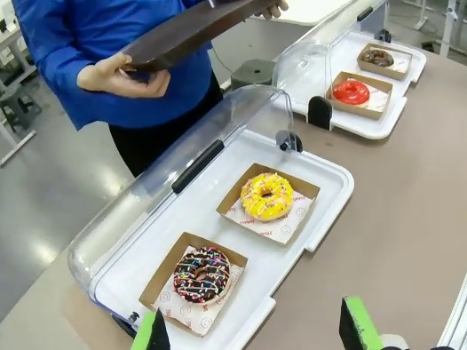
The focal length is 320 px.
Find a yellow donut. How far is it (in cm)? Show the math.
Pixel: (265, 197)
Endpoints: (241, 197), (292, 197)
Span in the image = 292 − 241 = 51 px
Actual span ≈ 9.0 cm
Distance from the camera = focal length × actual span / span in the image = 320 × 9.0 / 51 = 56.5 cm
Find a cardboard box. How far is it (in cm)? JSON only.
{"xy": [384, 86], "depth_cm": 70.0}
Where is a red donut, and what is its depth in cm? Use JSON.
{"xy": [351, 92], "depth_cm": 67.9}
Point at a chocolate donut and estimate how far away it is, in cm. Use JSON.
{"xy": [201, 274], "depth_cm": 49.6}
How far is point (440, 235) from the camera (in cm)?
49.5
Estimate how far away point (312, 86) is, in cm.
76.0
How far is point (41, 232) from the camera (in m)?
1.899
